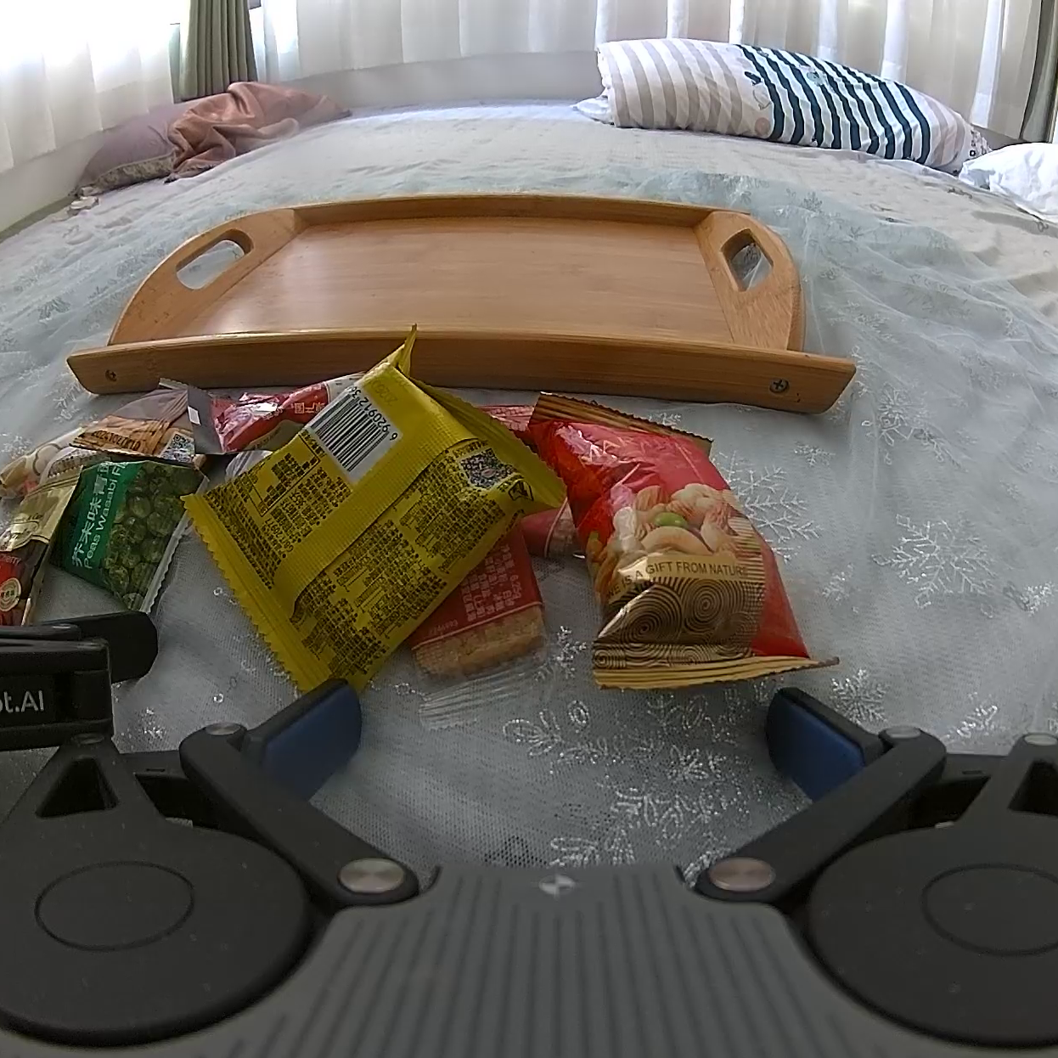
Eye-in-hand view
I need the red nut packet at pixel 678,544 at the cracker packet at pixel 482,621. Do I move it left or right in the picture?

left

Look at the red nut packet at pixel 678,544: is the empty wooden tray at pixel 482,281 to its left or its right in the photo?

left

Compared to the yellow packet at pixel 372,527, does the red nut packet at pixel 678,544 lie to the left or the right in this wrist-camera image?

right

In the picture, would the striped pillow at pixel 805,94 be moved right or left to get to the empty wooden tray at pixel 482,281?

left

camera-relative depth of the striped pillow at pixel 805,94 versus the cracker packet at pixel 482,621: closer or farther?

farther

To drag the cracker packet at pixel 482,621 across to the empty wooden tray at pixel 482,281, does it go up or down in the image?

up

